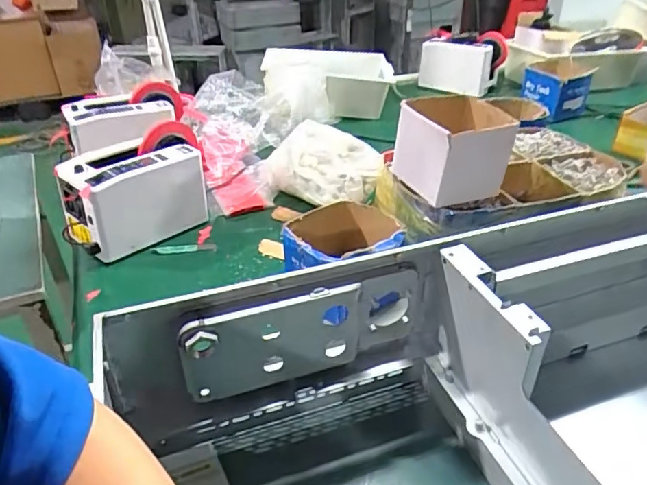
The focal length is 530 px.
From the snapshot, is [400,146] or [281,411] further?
[400,146]

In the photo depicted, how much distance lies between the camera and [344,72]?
1.384 m

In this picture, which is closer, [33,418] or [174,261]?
[33,418]

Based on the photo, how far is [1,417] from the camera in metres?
0.263

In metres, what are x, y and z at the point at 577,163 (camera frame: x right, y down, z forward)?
(0.458, -0.142, 0.956)

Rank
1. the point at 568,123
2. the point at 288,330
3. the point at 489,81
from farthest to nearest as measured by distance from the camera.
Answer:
the point at 489,81, the point at 568,123, the point at 288,330

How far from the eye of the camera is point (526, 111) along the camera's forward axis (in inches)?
49.63

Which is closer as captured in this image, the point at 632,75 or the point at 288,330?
the point at 288,330

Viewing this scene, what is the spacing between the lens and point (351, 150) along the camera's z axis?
1.005 meters

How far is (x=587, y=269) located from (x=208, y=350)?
1.486 ft

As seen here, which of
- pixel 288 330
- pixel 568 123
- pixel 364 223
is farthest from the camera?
pixel 568 123

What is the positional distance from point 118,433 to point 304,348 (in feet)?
0.907

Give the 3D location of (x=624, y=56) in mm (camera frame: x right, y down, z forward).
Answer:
(918, -566, 1615)

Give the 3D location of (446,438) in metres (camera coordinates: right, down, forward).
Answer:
(0.143, 0.227, 0.619)

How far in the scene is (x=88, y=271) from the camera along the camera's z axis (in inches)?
35.17

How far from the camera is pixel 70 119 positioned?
1095mm

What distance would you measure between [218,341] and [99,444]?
0.716 ft

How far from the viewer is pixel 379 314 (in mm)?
586

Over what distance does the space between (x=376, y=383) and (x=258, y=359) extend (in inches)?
7.82

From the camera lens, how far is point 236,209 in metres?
1.019

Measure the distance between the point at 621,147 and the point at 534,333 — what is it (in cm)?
99.3

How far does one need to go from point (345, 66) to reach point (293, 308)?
988 mm

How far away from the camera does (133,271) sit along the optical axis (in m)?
0.899
